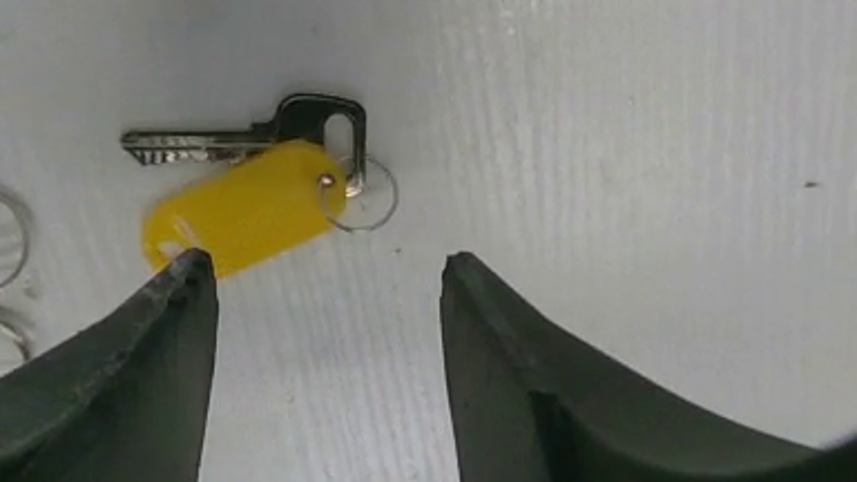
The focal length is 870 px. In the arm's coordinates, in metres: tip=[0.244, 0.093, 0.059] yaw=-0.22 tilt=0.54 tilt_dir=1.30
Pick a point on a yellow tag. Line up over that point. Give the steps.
Yellow tag: pixel (262, 206)
Where the gripper would land: (326, 185)
Gap right in the picture ≈ -0.014 m
Gap up in the picture ≈ -0.005 m
Picture right, in the arm's axes = (cos(yaw), sin(yaw)) = (cos(-0.22), sin(-0.22)) = (0.976, -0.218)
Picture up, in the arm's axes = (-sin(yaw), cos(yaw)) = (0.218, 0.976)
Move = gap right × picture right + gap up × picture up = -0.014 × (0.976, -0.218) + (-0.005) × (0.218, 0.976) = (-0.015, -0.002) m
Goal = tip + move = (0.244, 0.093) + (-0.015, -0.002) = (0.229, 0.091) m
Length of the move = √((-0.015)² + (-0.002)²) = 0.015 m
Already lined up (within 0.02 m)? 0.015 < 0.02, so yes
